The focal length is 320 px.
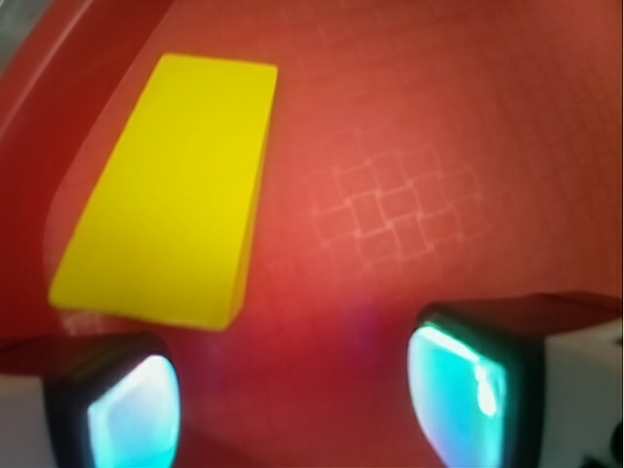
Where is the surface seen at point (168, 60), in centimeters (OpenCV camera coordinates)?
(-3.8, -5.2, 9.1)

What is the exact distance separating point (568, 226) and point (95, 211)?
0.453ft

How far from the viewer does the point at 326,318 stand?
0.091 meters

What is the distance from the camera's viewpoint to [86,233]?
0.270 feet

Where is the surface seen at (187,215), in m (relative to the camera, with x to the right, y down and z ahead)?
(-0.028, -0.006, 0.083)

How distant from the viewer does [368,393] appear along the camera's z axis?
0.296ft

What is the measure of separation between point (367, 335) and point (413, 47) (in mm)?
88

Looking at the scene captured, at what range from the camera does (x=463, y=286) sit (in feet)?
0.301

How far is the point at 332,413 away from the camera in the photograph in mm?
90

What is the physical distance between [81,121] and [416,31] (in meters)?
0.103

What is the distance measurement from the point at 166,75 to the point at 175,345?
0.252 ft

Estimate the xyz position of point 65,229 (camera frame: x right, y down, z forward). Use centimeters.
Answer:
(-6.7, -0.3, 9.0)

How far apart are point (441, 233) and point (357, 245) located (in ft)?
0.082

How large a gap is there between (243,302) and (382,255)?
0.136 feet

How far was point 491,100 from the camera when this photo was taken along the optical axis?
95 millimetres

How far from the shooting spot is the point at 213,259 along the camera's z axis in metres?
0.081

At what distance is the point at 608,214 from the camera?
3.67 inches

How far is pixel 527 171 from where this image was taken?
0.308ft
